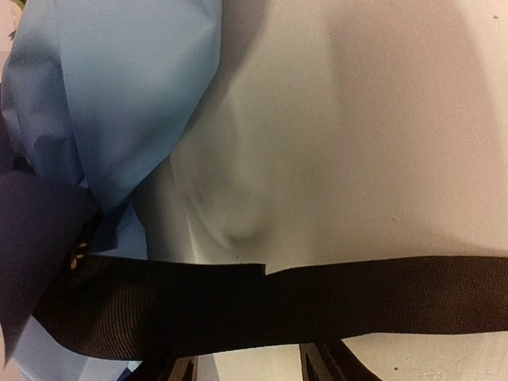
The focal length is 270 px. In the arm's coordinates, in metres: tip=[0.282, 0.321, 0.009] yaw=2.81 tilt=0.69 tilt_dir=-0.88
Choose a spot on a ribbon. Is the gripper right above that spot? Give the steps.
Ribbon: pixel (317, 305)
Where the gripper would land: (273, 311)
Gap right in the picture ≈ 0.022 m
Gap up in the picture ≈ 0.015 m
Picture right, in the arm's axes = (cos(yaw), sin(yaw)) = (cos(2.81), sin(2.81)) = (-0.946, 0.326)
Picture up, in the arm's axes = (-sin(yaw), cos(yaw)) = (-0.326, -0.946)
Move = gap right × picture right + gap up × picture up = 0.022 × (-0.946, 0.326) + 0.015 × (-0.326, -0.946) = (-0.026, -0.007) m
New position = tip + move = (0.282, 0.321) + (-0.026, -0.007) = (0.256, 0.314) m
Distance to move = √((-0.026)² + (-0.007)²) = 0.027 m
Lined up (within 0.02 m)? 0.027 ≥ 0.02, so no
